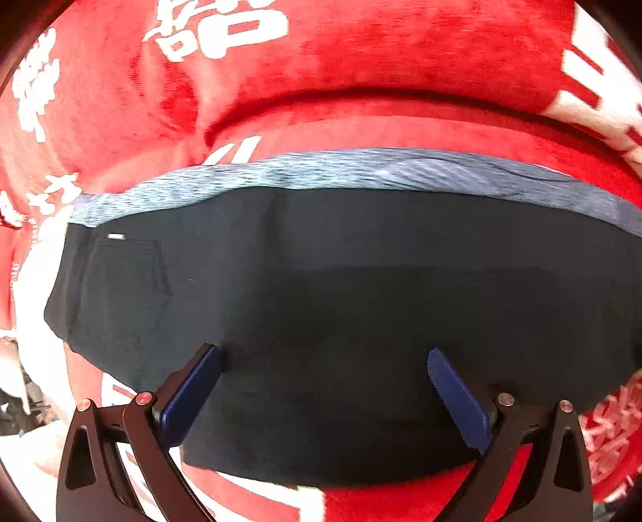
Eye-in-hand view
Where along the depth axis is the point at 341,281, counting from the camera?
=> About 5.3 inches.
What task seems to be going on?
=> The gripper seems to be handling a piece of cloth, perhaps to pick it up or fold it.
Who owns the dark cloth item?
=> Can't tell from the photo.
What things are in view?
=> A dark piece of cloth with a grey-blue band, red fabric with white characters and patterns, and two dark gripper fingers with blue pads.
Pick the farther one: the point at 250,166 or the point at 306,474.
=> The point at 250,166.
